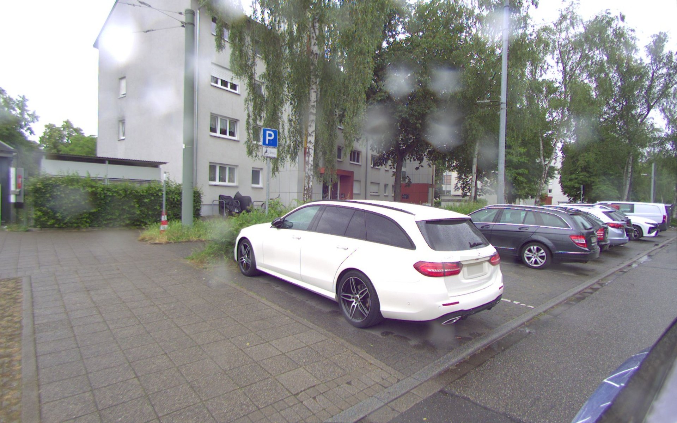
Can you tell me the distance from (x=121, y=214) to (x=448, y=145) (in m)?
20.3

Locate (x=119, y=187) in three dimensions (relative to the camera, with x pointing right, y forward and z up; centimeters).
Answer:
(-734, 1197, 68)

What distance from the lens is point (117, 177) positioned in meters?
12.9

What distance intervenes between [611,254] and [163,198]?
15209 mm

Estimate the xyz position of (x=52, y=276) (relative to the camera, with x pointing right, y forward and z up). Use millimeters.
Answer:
(-4532, 5633, -1065)

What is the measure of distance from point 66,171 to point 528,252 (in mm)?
14366

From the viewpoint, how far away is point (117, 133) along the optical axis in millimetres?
22623

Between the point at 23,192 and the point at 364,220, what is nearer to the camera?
the point at 364,220

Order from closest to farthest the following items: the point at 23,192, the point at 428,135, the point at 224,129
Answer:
the point at 23,192, the point at 224,129, the point at 428,135

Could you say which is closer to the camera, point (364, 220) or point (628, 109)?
point (364, 220)

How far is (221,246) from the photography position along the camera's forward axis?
7318 millimetres

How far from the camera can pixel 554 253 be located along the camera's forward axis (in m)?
8.09

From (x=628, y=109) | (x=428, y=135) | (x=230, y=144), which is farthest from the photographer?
(x=628, y=109)

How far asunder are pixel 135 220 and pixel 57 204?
7.40ft

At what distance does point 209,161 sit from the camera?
1937 cm

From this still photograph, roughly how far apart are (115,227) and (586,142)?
32.4 metres

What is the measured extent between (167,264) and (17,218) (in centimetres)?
1020

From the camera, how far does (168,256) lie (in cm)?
751

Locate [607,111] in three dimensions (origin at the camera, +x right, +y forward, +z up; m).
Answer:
(22.81, 29.15, 7.65)

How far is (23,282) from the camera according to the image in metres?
5.31

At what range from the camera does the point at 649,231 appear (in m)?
16.4

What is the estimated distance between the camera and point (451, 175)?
63170 mm

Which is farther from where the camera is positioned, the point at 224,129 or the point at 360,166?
the point at 360,166
